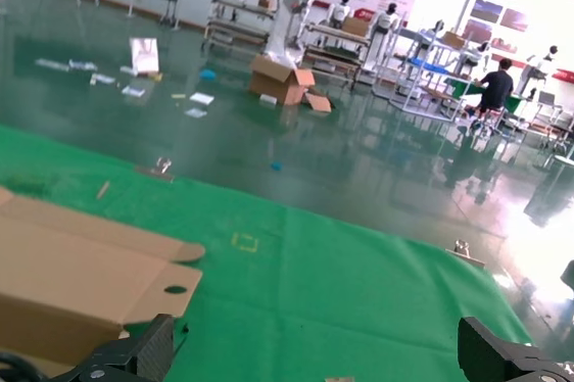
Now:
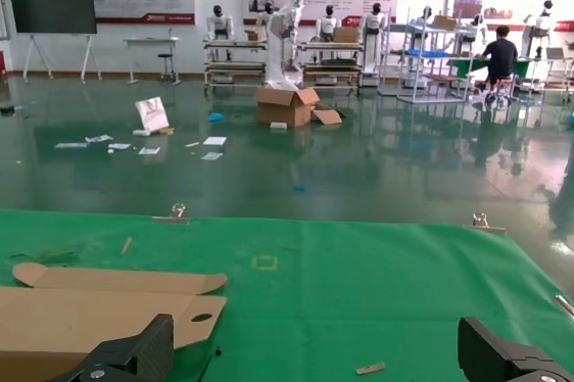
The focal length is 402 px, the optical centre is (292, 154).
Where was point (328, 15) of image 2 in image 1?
[343, 2]
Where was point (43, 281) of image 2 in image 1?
[7, 209]
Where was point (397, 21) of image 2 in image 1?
[408, 27]
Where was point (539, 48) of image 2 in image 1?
[534, 89]
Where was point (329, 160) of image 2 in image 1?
[309, 146]
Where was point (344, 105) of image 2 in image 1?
[336, 95]
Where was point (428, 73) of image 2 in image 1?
[424, 85]
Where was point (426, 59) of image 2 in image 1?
[426, 71]
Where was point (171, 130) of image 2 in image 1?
[159, 76]
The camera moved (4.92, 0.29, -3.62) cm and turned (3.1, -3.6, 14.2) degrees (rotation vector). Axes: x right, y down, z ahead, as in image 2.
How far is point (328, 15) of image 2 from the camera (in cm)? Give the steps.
Match in image 1: (343, 2)
Lens distortion: small
Corrected for the turn = (343, 2) rotated by (-3.1, 3.6, -14.2) degrees = (332, 14)
Shift in x = 332 - 328 = 4 px, too small to triangulate
Depth by eye ~ 707.6 cm
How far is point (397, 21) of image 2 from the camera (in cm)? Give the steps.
Match in image 1: (408, 27)
Lens distortion: small
Corrected for the turn = (408, 27) rotated by (-3.1, 3.6, -14.2) degrees = (401, 21)
Shift in x = 401 - 397 = 4 px, too small to triangulate
Depth by eye ~ 703.6 cm
